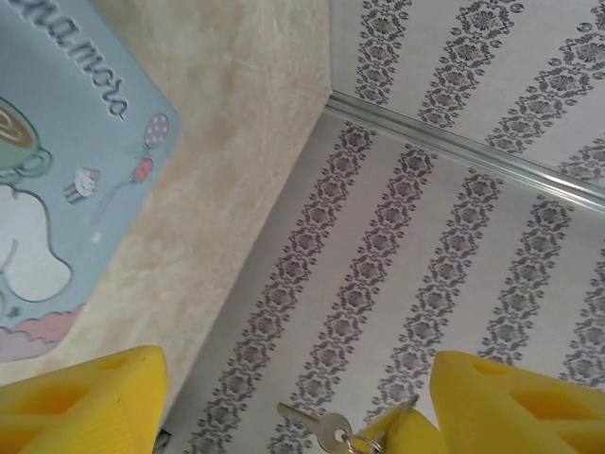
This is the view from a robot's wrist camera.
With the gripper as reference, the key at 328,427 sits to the right.
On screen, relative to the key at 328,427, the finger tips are higher.
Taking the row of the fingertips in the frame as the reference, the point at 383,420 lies below it.
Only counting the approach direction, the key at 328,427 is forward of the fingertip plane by 3.3 cm.
